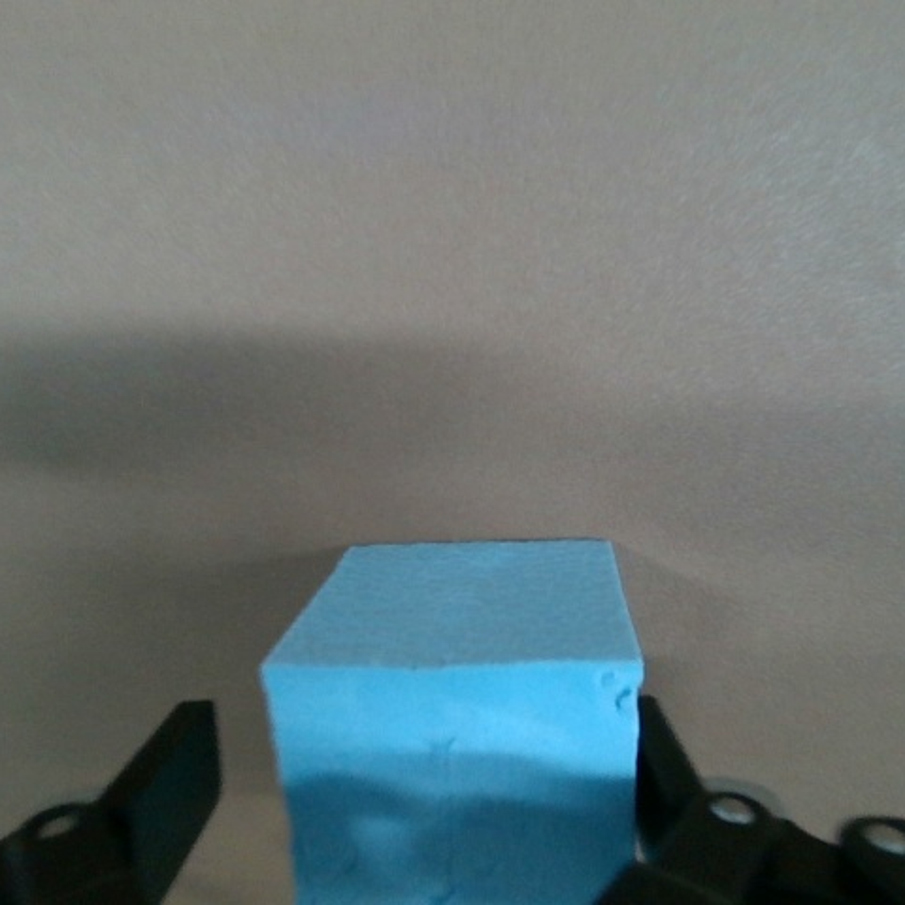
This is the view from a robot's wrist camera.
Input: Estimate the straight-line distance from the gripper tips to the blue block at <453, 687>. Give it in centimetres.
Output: The blue block at <453, 687> lies roughly 5.5cm from the fingertips.
